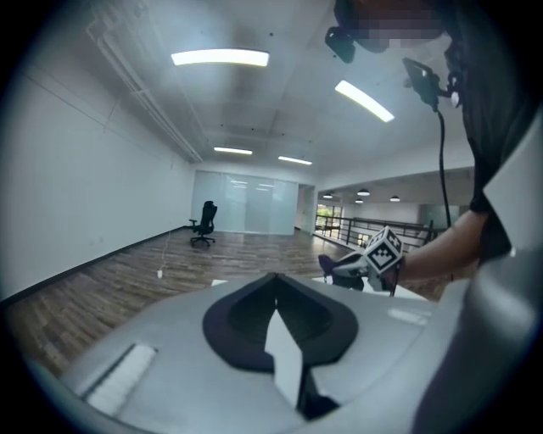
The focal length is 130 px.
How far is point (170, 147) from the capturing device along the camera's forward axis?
2.746 m

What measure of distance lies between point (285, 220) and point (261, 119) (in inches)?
143.51

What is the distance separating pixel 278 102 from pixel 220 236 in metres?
3.983

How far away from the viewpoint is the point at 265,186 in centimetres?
488.0

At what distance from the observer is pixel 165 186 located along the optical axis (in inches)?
110.89

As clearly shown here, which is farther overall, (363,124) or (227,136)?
(227,136)

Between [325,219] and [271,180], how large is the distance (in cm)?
270.9

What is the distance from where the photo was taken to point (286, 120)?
3.120 m

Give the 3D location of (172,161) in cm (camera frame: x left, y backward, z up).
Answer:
(283.1, -296.8, 148.5)

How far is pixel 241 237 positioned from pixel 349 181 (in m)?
3.946

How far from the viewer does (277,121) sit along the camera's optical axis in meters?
3.189

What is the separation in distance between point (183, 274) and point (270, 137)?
14.013 ft

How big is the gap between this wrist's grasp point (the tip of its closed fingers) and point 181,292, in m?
1.773

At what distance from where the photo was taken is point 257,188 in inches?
189.33

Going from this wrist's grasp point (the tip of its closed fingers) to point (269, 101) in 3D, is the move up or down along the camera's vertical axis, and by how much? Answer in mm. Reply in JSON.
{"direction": "up", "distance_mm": 2676}

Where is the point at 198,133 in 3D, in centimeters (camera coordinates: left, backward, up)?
(238.1, -340.2, 258.5)

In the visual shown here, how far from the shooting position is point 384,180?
2.710 m

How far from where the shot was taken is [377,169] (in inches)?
109.65

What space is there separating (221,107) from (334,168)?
421.3cm

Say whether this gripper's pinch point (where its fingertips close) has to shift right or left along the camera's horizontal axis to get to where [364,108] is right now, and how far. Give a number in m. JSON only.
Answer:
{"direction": "right", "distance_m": 2.097}

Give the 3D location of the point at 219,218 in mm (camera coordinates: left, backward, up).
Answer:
(1927, -4489, -178)

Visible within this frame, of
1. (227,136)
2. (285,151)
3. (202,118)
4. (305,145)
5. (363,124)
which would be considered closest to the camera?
(363,124)

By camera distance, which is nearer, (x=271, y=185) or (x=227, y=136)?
(x=227, y=136)

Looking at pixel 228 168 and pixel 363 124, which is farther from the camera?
pixel 228 168

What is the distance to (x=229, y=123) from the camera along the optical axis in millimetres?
3301

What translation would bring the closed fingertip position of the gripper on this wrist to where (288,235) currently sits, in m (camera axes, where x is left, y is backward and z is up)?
(-0.630, -4.916, -0.817)

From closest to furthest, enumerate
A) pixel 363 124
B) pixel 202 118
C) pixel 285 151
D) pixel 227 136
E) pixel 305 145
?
pixel 363 124 → pixel 202 118 → pixel 227 136 → pixel 305 145 → pixel 285 151
